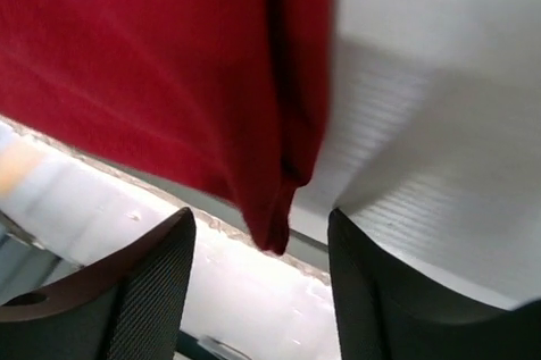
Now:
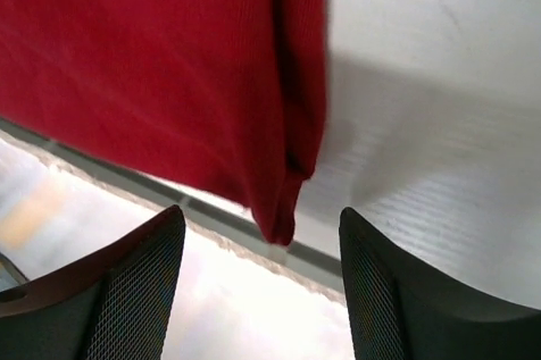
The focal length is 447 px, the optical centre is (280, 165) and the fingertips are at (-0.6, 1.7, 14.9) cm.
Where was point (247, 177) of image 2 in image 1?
[237, 186]
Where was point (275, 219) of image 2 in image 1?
[269, 229]
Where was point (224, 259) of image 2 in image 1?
[215, 237]
